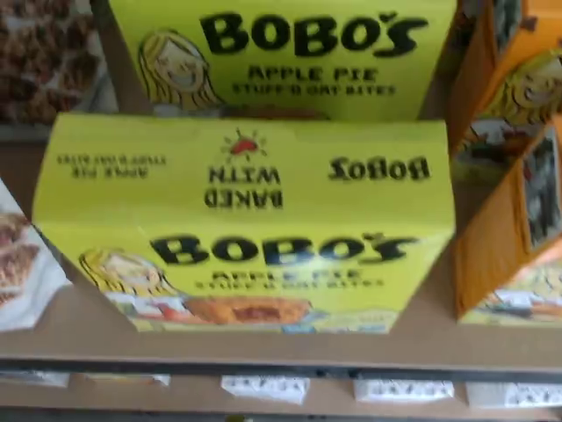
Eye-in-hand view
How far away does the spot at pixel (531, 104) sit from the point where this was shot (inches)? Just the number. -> 11.2
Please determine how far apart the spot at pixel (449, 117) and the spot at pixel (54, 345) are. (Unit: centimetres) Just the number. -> 29.2
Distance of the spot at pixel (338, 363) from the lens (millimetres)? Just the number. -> 321
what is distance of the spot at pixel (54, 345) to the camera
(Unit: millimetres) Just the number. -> 326
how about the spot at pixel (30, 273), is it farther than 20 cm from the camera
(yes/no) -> Yes
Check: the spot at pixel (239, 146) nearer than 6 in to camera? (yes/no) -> No
